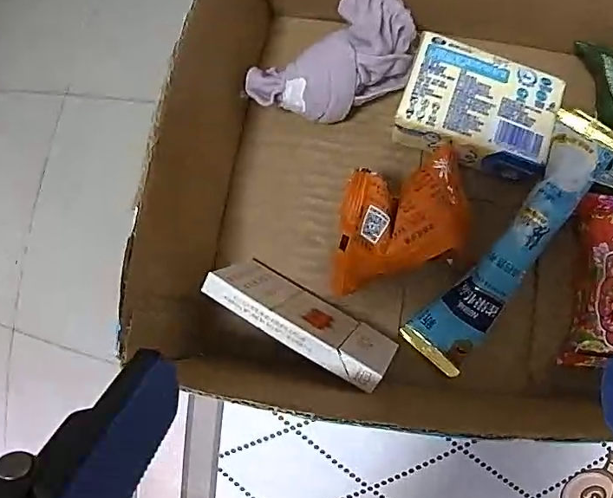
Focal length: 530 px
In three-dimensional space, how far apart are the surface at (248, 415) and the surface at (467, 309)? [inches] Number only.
6.0
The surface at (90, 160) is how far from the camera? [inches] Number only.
45.7
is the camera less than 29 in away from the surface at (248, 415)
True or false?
True
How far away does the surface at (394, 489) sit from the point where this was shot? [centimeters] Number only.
30.7
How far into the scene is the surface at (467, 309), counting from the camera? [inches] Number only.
11.3
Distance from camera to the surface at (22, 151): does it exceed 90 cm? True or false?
True
